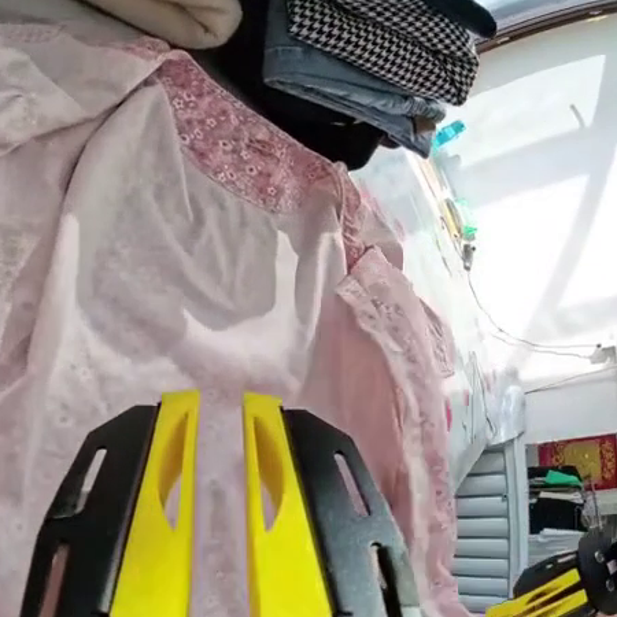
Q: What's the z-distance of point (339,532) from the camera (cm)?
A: 7.2 centimetres
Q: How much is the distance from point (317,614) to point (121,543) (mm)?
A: 41 millimetres
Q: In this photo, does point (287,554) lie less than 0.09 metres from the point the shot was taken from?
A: yep
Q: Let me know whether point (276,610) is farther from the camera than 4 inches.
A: nope
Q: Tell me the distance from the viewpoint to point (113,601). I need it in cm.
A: 4.9 centimetres
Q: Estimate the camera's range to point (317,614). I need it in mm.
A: 54 millimetres
